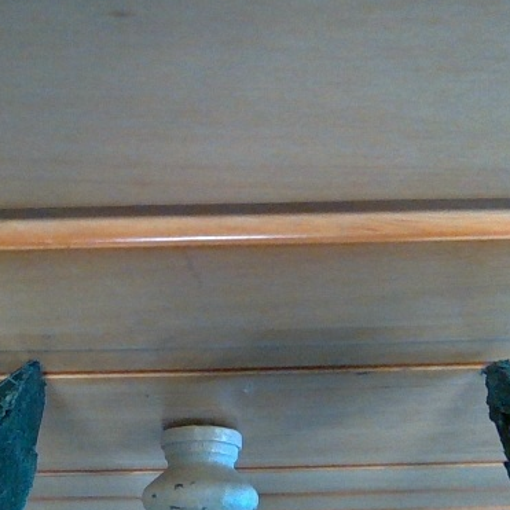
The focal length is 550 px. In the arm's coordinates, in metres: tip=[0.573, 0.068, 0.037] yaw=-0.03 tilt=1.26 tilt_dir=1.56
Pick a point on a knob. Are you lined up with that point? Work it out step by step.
Knob: at (200, 491)
Spot straight below the gripper: (253, 371)
Error right in the image ~ -0.011 m
Error up in the image ~ -0.012 m
Image right, in the arm's axes = (cos(yaw), sin(yaw)) = (cos(-0.03), sin(-0.03)) = (1.000, -0.030)
Image up, in the arm's axes = (-sin(yaw), cos(yaw)) = (0.030, 1.000)
Move = error right * image right + error up * image up = -0.011 * (1.000, -0.030) + (-0.012) * (0.030, 1.000) = (-0.011, -0.012) m
New position = tip + move = (0.573, 0.068) + (-0.011, -0.012) = (0.562, 0.056) m
Distance to move = sqrt((-0.011)**2 + (-0.012)**2) = 0.016 m
Lined up (within 0.02 m)? 0.016 < 0.02, so yes
